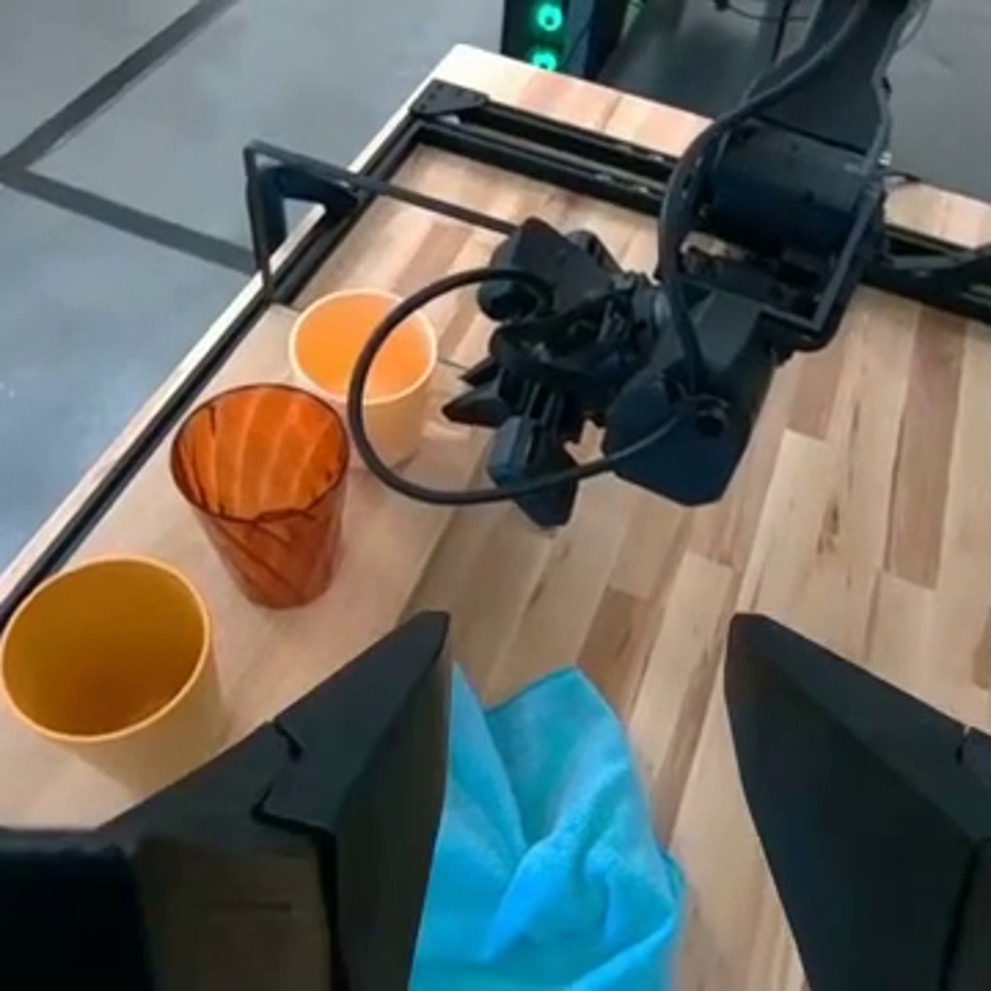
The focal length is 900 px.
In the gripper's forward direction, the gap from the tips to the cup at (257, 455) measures 37.5 centimetres.
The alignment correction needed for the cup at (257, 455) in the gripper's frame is 15.9 centimetres to the left and 8.8 centimetres down.
